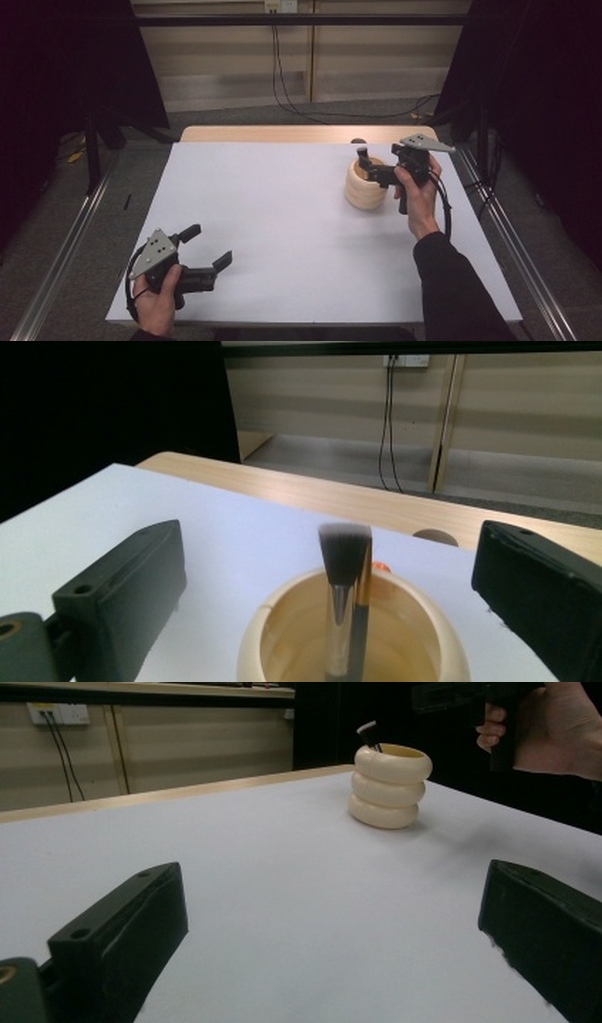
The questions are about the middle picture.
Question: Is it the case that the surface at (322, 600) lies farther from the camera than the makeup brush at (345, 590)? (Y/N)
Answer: Y

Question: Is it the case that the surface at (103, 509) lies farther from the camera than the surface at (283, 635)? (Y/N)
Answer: Y

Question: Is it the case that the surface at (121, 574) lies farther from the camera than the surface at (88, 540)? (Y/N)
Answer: N

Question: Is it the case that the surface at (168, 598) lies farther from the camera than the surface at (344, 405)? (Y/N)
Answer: N

